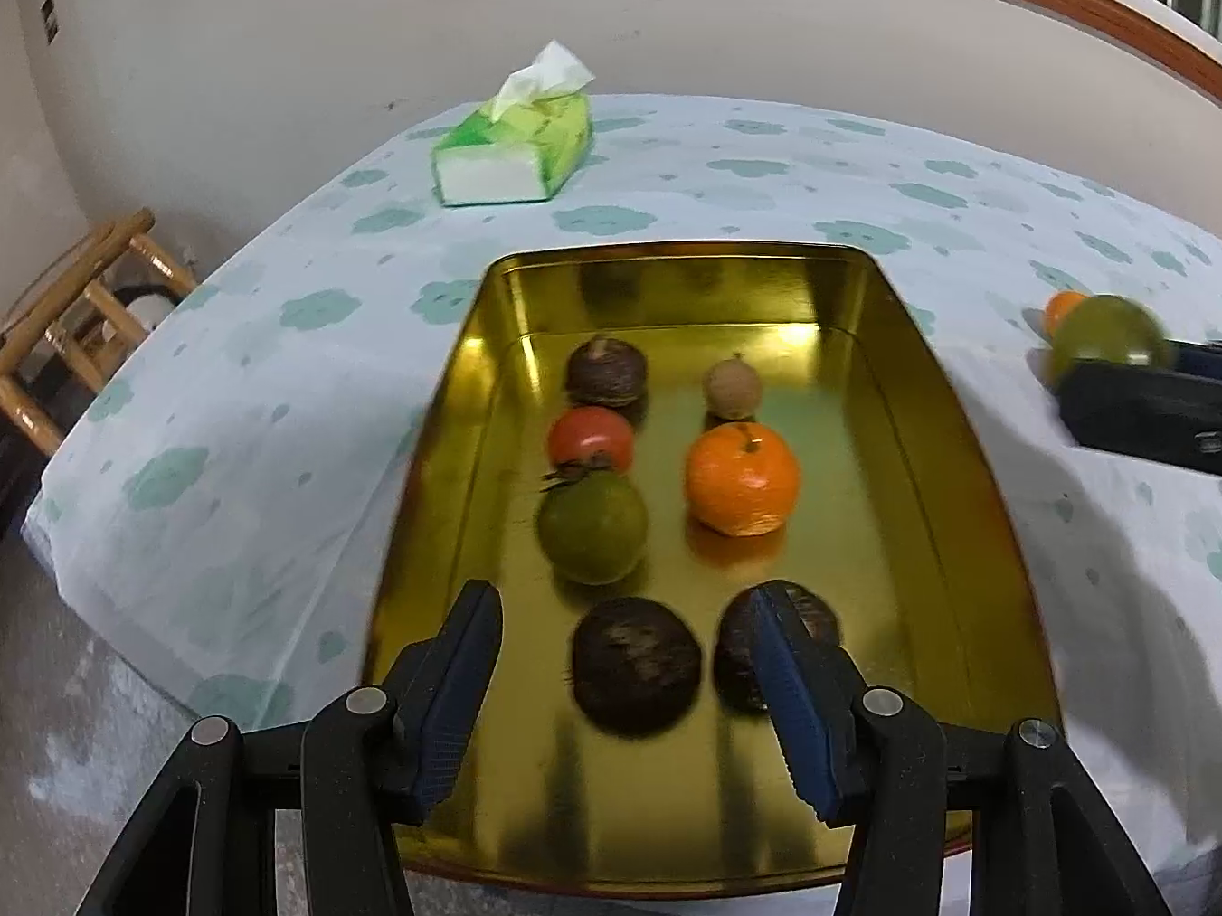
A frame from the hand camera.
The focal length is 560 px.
In the real world, how wide is the green tomato seen at (591, 519), in m? Return JSON.
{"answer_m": 0.035}
What depth would a depth sensor at the camera report for the green tomato seen at (591, 519), in m? Return JSON.
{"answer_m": 0.168}
Depth check: which is nearer the camera, the gold tin tray seen at (897, 531) or the dark brown fruit seen at (636, 657)? Return JSON.
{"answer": "dark brown fruit"}
The green tissue pack seen at (525, 139) or the red tomato seen at (581, 433), which one's closer? Return JSON.
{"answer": "red tomato"}
